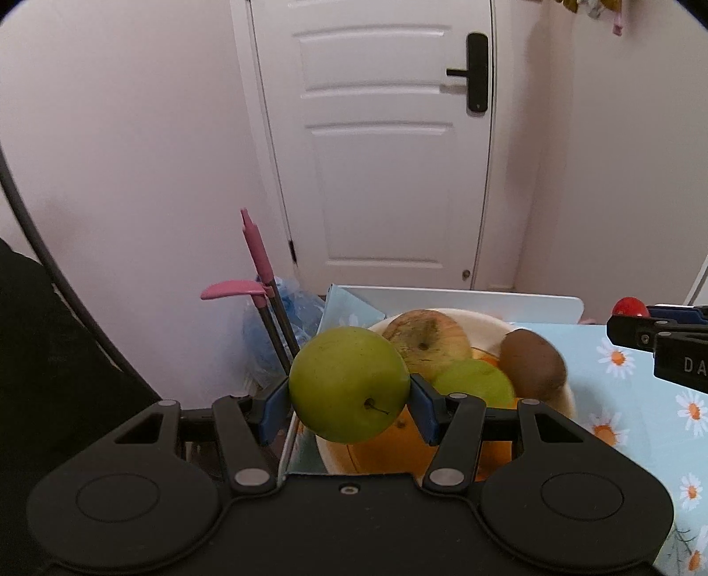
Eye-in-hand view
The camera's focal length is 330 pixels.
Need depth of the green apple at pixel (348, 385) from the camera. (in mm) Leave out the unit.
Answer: 124
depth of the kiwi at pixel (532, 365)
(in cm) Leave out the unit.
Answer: 21.5
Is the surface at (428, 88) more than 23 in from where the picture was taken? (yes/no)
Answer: yes
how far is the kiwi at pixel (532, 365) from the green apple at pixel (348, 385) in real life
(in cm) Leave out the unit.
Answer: 16.4
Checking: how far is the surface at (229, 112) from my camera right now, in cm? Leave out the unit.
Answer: 85.0
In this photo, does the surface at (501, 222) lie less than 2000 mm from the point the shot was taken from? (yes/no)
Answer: yes
